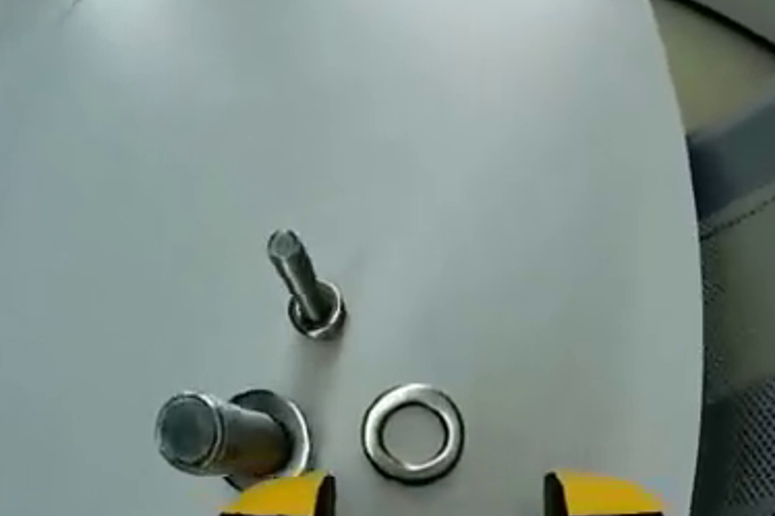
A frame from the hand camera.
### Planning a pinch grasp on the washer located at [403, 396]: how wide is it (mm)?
I'd estimate 35 mm.

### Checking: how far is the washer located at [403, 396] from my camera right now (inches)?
Its depth is about 6.1 in.

